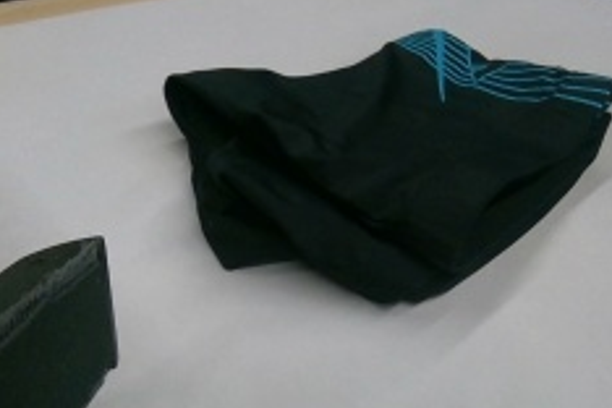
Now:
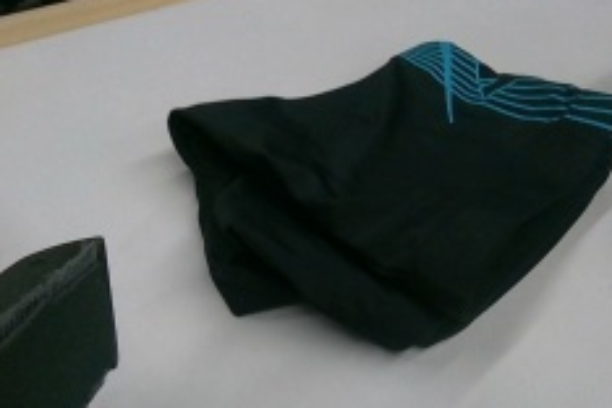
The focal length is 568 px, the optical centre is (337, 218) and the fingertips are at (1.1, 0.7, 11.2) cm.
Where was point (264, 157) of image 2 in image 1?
[259, 117]
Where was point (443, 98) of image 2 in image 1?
[435, 80]
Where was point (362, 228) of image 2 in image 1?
[354, 183]
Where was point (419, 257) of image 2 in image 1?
[411, 209]
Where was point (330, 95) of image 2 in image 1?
[326, 76]
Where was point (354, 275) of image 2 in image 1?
[346, 226]
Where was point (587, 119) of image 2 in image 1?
[575, 97]
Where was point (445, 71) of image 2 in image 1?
[438, 57]
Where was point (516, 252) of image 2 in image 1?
[507, 211]
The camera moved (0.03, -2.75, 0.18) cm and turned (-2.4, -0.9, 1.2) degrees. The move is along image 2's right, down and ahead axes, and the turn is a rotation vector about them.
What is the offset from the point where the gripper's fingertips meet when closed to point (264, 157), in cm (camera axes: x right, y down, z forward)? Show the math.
Same point in image 1: (259, 117)
Lens distortion: small
With the camera's turn undone = (259, 117) rotated by (2.4, 0.9, -1.2) degrees = (265, 94)
Parallax in y = 94 - 157 = -63 px
Pixels from centre = 94 - 218 = -124 px
Depth = (focal length * move down - pixels from centre * move ahead) / parallax = (568 * (-2.75) - (-124) * 0.18) / (-63) = (-1562 - (-22.32)) / (-63) = -1539.68 / (-63) = 24.4 cm
Right of the camera = (x - centre x) * depth / focal length = (264 - 337) * 24.4 / 568 = -3.1 cm
Down from the camera = (y - centre y) * depth / focal length = (157 - 218) * 24.4 / 568 = -2.6 cm
Offset = (right, down, depth) - fingertips = (-3.1, -2.6, 24.4) - (1.1, 0.7, 11.2) = (-4.2, -3.3, 13.2) cm
Between the fingers? no
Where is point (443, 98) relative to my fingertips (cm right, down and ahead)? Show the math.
Same point in image 1: (435, 80)
Lens distortion: small
With the camera's turn undone = (435, 80) rotated by (2.4, 0.9, -1.2) degrees = (442, 52)
Parallax in y = 52 - 98 = -46 px
Pixels from centre = 52 - 218 = -166 px
Depth = (focal length * move down - pixels from centre * move ahead) / parallax = (568 * (-2.75) - (-166) * 0.18) / (-46) = (-1562 - (-29.88)) / (-46) = -1532.12 / (-46) = 33.3 cm
Right of the camera = (x - centre x) * depth / focal length = (443 - 337) * 33.3 / 568 = 6.2 cm
Down from the camera = (y - centre y) * depth / focal length = (98 - 218) * 33.3 / 568 = -7.0 cm
Offset = (right, down, depth) - fingertips = (6.2, -7.0, 33.3) - (1.1, 0.7, 11.2) = (5.1, -7.7, 22.1) cm
Between the fingers? no
